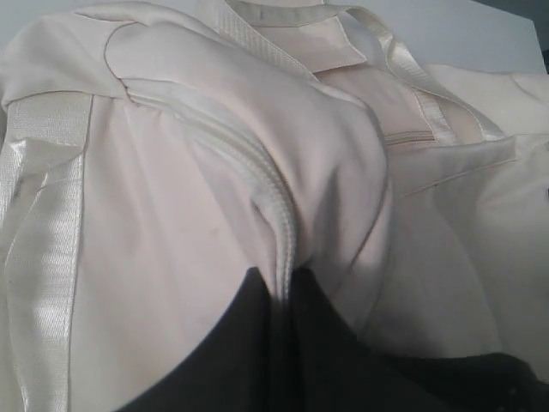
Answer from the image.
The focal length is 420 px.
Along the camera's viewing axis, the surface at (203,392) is 2.5 in out.
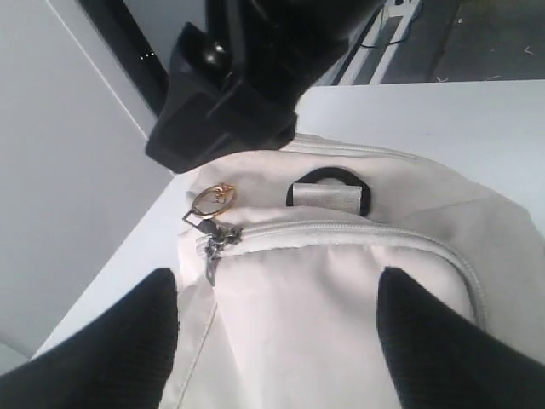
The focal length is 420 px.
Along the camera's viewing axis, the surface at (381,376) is 8.2 in out.
